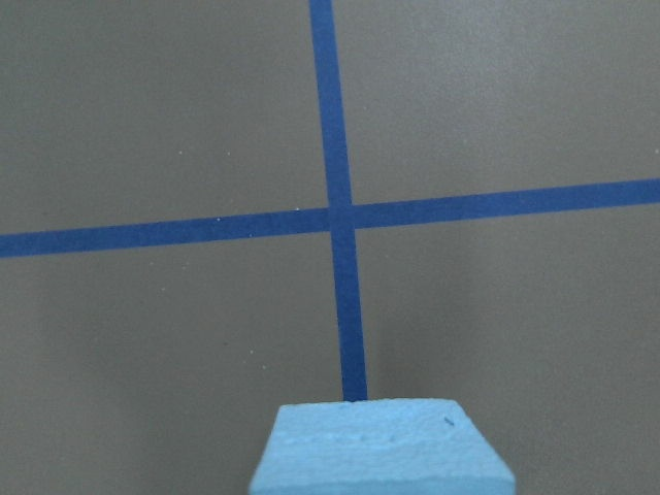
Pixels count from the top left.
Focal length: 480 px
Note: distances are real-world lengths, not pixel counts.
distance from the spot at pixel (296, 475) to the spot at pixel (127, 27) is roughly 19.8 cm
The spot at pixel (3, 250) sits 20.3 cm from the camera.
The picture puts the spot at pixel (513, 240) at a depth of 19.0 cm.
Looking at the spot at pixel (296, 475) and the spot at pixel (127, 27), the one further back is the spot at pixel (127, 27).
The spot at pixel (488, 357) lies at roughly 18.7 cm from the camera.
